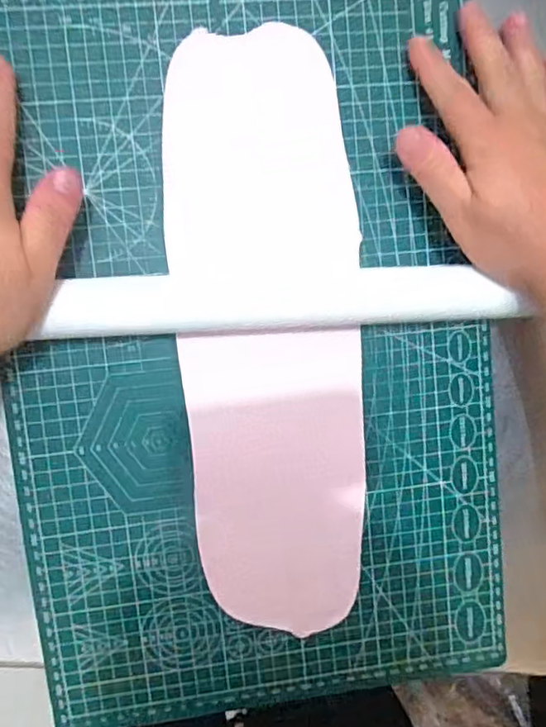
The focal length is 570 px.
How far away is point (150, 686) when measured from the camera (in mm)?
359

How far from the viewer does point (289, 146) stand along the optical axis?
33.9 cm

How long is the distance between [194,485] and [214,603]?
0.079 metres

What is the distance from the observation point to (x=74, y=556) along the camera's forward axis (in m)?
0.343

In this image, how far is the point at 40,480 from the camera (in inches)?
13.26

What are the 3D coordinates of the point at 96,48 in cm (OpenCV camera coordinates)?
(-9.9, -17.6, 31.6)

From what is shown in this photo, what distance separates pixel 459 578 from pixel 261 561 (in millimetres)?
133

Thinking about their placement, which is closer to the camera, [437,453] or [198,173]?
[198,173]

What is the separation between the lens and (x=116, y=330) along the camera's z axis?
325mm

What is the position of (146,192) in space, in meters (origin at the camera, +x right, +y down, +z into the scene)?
(-0.073, -0.099, 0.328)

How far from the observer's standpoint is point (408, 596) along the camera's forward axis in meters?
0.374

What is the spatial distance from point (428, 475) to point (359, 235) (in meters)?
0.160

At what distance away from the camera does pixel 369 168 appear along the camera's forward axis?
13.41 inches

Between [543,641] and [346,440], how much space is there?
203 mm

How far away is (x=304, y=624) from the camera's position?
0.367m

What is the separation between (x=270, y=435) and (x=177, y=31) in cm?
24.2

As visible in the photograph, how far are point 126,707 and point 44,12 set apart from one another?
0.414 metres

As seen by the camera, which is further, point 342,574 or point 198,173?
point 342,574

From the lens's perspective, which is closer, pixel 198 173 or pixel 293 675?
pixel 198 173

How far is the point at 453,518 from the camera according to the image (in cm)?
37.3

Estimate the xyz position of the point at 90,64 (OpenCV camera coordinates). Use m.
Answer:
(-0.102, -0.167, 0.317)
